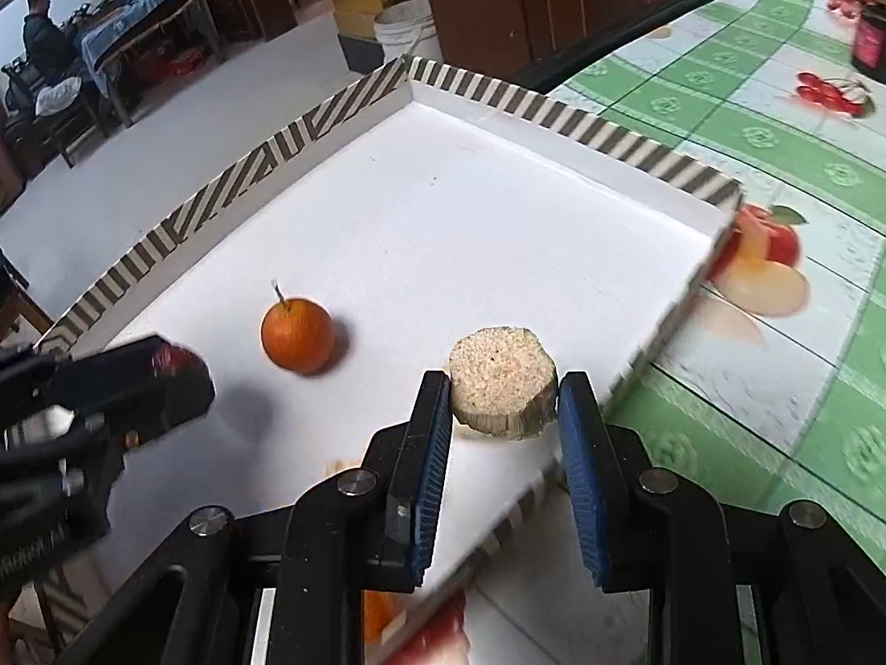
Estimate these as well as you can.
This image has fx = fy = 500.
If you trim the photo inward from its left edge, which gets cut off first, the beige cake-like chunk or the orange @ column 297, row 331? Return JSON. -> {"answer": "the orange"}
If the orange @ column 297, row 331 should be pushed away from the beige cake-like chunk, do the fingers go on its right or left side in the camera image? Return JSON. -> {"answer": "right"}
